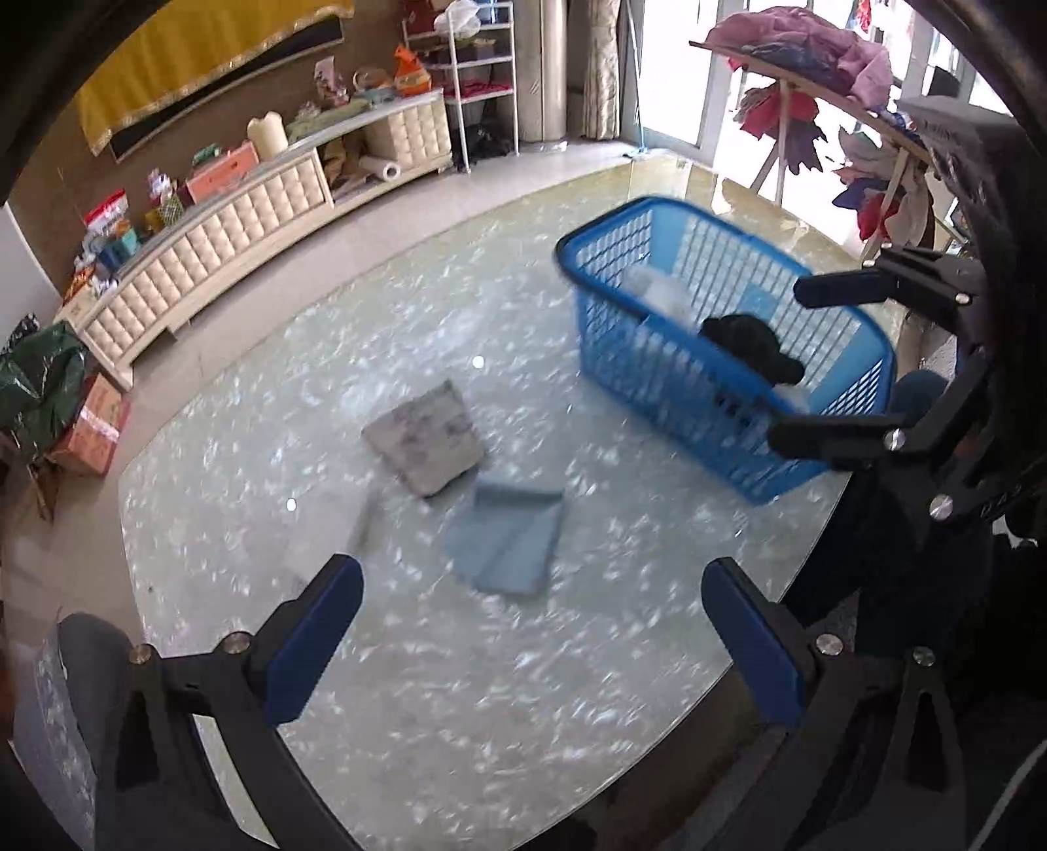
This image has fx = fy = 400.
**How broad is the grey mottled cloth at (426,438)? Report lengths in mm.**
80mm.

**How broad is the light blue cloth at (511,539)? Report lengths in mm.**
84mm.

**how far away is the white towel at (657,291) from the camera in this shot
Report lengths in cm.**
29.6cm.

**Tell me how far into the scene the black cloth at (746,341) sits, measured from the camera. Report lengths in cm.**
26.9cm.

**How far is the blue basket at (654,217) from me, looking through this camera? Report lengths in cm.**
31.7cm.

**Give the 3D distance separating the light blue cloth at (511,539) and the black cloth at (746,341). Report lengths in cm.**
23.6cm.

